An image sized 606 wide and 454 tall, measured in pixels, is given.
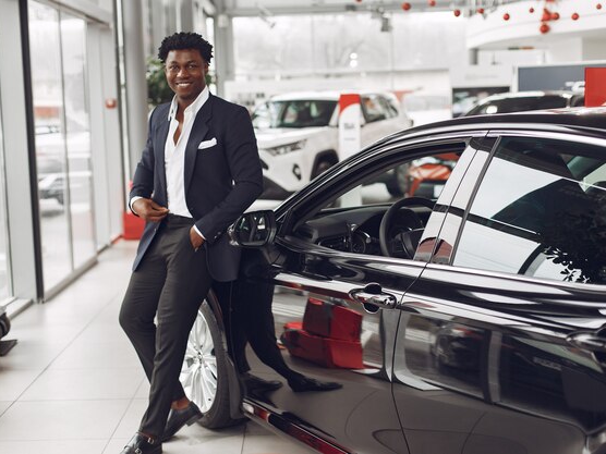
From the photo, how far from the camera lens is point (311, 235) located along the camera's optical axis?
11.2 ft

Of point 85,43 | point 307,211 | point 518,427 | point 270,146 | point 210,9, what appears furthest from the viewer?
point 210,9

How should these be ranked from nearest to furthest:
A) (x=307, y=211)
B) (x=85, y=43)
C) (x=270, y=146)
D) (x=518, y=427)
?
(x=518, y=427) < (x=307, y=211) < (x=85, y=43) < (x=270, y=146)

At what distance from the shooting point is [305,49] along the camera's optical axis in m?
25.5

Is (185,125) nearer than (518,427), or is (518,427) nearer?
(518,427)

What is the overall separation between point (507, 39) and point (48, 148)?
7758 mm

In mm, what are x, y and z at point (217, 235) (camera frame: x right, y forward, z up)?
(-324, 3439, -33)

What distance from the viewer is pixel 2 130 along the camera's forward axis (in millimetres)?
6993

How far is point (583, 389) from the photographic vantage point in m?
2.07

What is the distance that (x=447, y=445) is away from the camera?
8.20ft

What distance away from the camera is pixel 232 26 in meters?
25.6

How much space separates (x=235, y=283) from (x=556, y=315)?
1.61m

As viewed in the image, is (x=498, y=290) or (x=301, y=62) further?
(x=301, y=62)

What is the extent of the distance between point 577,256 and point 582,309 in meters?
0.19

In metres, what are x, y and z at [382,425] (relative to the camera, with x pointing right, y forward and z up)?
(0.24, 2.75, -0.60)

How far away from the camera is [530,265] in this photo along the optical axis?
2.37 metres

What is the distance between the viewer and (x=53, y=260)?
7779 millimetres

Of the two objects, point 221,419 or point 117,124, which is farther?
point 117,124

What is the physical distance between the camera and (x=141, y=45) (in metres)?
11.2

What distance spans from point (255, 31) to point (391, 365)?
78.0 feet

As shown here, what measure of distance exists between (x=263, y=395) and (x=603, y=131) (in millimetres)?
1712

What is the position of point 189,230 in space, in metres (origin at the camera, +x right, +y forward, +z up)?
(-0.44, 3.48, -0.01)

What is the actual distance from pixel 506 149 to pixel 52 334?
171 inches
